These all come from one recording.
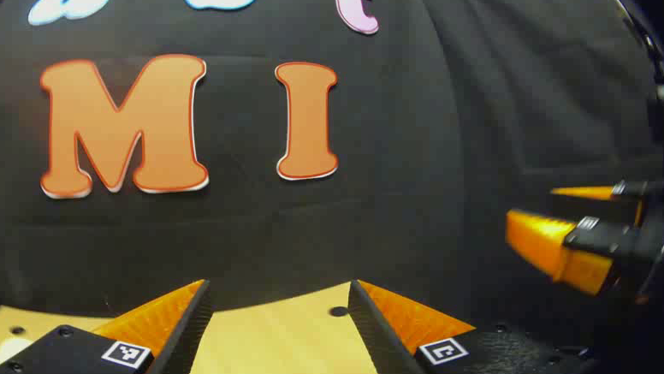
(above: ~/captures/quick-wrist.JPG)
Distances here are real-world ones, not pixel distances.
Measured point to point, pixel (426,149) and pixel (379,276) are 32.3 centimetres apart.
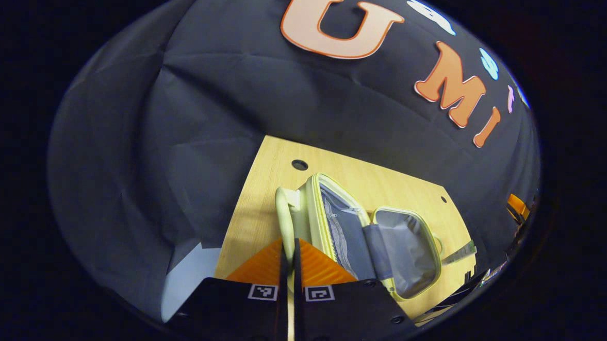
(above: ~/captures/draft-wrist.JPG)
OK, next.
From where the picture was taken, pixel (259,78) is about 44.2 centimetres away.
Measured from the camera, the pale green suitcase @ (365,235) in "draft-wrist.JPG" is 32.4 centimetres away.
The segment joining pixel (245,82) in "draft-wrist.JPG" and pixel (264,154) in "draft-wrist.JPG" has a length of 29.6 centimetres.
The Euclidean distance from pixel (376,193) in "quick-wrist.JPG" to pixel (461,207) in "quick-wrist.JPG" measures 21.7 centimetres.
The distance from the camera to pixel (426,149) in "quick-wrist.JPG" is 55.9 centimetres.
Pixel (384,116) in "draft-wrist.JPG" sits 51.7 centimetres from the camera.
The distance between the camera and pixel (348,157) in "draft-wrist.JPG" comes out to 68.6 centimetres.
